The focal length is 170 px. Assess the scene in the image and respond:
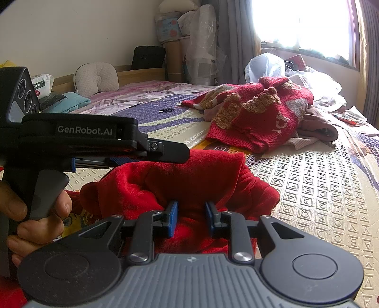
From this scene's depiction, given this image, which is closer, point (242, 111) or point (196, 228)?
point (196, 228)

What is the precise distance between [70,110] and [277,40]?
7.509 feet

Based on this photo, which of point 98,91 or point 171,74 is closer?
point 98,91

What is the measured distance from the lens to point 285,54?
56.90 inches

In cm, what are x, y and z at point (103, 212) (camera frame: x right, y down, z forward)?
(-7.4, 4.1, 13.3)

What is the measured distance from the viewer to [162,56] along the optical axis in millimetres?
1593

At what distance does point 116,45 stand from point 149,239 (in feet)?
5.97

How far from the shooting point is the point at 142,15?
1.34m

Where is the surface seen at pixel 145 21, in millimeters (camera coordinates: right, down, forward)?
(-496, -1529, 1404)

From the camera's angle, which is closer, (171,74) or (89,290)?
(89,290)

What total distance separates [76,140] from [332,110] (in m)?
1.10

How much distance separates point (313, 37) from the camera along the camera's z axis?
1.33 metres

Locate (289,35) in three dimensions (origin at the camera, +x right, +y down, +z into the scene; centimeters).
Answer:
(121.4, -159.2, 150.0)

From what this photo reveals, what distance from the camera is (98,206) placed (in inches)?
5.80

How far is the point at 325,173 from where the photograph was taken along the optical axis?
0.802 feet

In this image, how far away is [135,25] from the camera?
1.34 metres

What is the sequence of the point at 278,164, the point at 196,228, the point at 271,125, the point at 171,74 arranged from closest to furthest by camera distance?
the point at 196,228 → the point at 278,164 → the point at 271,125 → the point at 171,74

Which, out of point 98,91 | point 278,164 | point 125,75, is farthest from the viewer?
point 125,75

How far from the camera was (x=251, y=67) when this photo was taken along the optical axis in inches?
41.42

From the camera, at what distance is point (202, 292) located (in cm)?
4.1

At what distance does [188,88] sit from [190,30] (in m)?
0.83

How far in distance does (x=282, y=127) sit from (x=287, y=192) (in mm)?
174

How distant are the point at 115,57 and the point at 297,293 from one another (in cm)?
182.0
